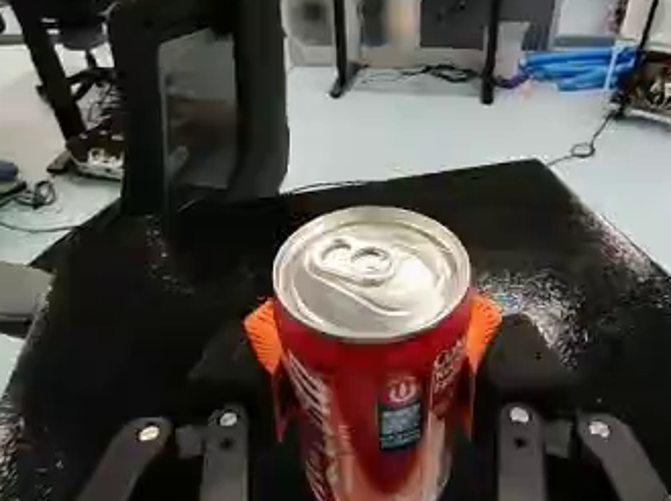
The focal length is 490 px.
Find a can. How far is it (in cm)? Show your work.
Location: (370, 280)
Edge pixels: (284, 368), (459, 368)
Size in pixels = 459 - 284 = 175 px
Real size: about 5.0 cm
Depth = focal length * real size / size in pixels = 490 * 5.0 / 175 = 14.0 cm
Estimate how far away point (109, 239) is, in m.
0.433
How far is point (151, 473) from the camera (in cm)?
11.4
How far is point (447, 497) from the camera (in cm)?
24.7
